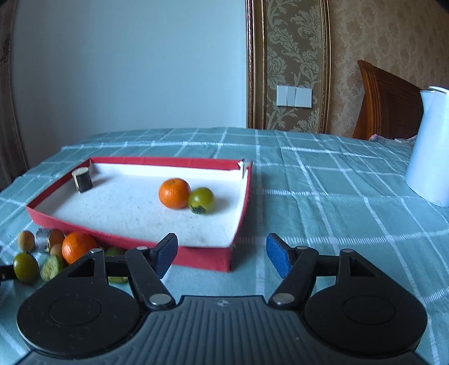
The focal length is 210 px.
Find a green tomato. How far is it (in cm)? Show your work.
Pixel: (201, 200)
Endpoints: (201, 187), (201, 214)
Span in pixels = 214 − 187 = 27 px
Real span ≈ 3.3 cm
Distance from the camera = focal length × real span / span in pixels = 210 × 3.3 / 27 = 25.7 cm
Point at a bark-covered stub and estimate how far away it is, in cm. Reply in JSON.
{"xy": [82, 180], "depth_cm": 29.7}
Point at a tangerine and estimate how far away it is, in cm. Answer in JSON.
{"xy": [174, 193], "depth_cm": 25.8}
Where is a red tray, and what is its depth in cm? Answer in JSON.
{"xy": [238, 225], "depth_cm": 20.2}
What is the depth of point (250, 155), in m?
0.438
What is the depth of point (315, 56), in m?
0.722
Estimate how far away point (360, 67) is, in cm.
78.4
